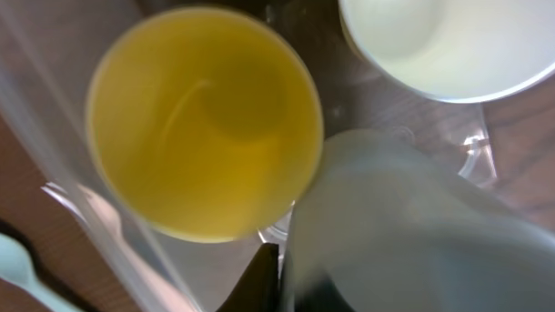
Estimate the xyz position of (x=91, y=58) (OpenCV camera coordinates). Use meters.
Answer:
(-0.111, -0.058, 0.175)

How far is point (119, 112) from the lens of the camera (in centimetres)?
9.8

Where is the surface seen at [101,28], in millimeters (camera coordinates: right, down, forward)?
(-102, -74, 169)

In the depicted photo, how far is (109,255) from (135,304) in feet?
0.153

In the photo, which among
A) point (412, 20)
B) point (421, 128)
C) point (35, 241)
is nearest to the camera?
point (412, 20)

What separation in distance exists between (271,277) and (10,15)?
0.691 ft

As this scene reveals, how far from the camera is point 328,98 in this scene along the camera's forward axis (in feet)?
0.580

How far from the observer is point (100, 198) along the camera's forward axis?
0.667 ft

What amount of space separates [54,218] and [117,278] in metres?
0.063

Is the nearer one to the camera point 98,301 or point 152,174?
point 152,174

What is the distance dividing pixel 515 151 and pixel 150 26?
0.701ft

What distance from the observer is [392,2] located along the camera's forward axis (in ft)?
0.516

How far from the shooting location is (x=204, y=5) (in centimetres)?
16.3

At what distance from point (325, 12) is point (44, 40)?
16.5 centimetres

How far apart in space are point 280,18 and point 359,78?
57 millimetres

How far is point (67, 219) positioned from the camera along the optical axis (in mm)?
209

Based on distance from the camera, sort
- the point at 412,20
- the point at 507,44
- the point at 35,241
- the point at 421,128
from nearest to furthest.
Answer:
the point at 507,44 → the point at 412,20 → the point at 421,128 → the point at 35,241

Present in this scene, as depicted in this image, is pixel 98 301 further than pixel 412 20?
Yes

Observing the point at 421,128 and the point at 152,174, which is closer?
the point at 152,174

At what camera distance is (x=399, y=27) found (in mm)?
160

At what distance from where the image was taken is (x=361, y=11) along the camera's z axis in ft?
0.521

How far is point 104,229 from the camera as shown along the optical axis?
0.211m

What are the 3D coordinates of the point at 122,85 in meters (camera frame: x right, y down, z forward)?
(-0.050, -0.023, 0.095)
